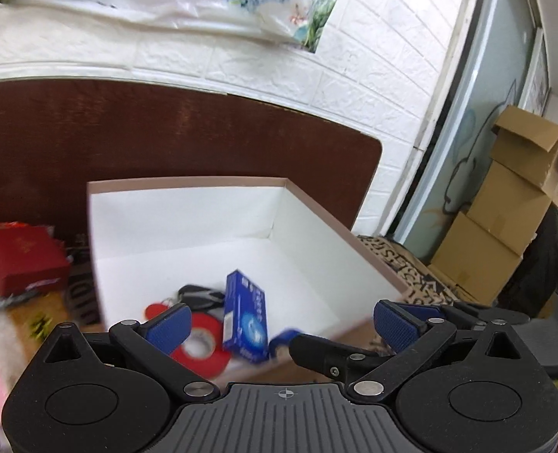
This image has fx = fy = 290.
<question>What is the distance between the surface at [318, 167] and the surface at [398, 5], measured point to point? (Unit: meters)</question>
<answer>0.404 m</answer>
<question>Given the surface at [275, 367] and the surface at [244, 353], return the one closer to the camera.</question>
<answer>Should be the surface at [275, 367].</answer>
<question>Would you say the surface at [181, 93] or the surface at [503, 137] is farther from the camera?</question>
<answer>The surface at [503, 137] is the more distant one.</answer>
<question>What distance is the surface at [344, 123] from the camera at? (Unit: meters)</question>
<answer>0.536 m.</answer>
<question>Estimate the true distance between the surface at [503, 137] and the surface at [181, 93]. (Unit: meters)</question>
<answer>About 1.229 m, straight-line.</answer>
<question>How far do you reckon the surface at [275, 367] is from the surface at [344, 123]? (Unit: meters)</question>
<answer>I'd say 0.483 m.</answer>
